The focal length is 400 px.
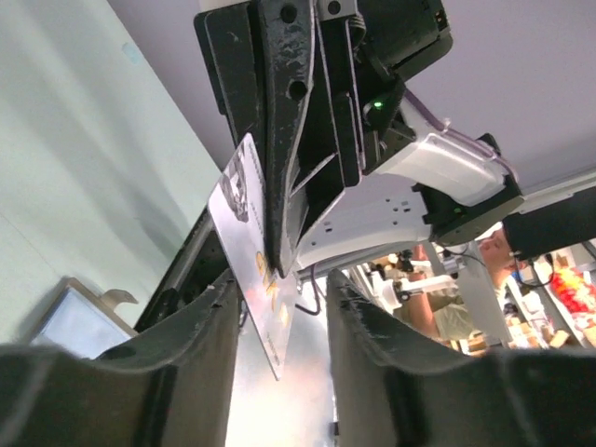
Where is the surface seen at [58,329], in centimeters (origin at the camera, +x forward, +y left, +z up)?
(37.4, 22.9, -10.1)

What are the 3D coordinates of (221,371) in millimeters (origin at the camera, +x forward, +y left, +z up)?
(99, 19, -37)

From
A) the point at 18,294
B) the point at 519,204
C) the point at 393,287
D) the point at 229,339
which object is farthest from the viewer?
the point at 393,287

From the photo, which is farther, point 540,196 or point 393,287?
point 393,287

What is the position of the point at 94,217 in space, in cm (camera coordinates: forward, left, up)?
(46.5, 24.0, 0.7)

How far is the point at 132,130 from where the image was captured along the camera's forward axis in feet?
1.939

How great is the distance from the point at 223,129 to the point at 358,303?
75.1 centimetres

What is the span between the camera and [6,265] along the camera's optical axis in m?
0.352

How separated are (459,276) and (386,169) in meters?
0.845

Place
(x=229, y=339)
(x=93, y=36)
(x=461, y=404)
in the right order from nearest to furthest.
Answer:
(x=461, y=404) → (x=229, y=339) → (x=93, y=36)

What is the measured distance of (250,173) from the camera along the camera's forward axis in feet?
0.507

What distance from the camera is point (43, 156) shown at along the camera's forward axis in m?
0.429

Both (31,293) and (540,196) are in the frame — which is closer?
(31,293)

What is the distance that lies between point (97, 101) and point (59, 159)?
5.21 inches

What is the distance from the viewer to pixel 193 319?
93 mm

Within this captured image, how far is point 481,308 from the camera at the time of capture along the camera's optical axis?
1075 mm

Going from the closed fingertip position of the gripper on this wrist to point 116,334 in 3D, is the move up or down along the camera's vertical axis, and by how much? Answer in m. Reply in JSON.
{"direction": "down", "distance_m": 0.102}

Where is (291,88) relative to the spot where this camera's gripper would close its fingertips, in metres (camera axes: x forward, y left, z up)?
(0.029, -0.002, 0.080)

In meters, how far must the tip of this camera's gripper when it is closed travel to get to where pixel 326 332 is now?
0.880

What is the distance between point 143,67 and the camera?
0.679 m

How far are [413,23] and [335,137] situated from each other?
3.98 inches

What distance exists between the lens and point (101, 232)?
1.525ft

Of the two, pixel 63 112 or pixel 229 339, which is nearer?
pixel 229 339

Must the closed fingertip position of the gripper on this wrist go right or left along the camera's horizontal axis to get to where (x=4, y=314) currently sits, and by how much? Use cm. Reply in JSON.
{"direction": "left", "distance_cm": 24.7}

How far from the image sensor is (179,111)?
2.412 ft

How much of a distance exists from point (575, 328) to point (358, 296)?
15.497ft

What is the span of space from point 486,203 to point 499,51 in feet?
1.135
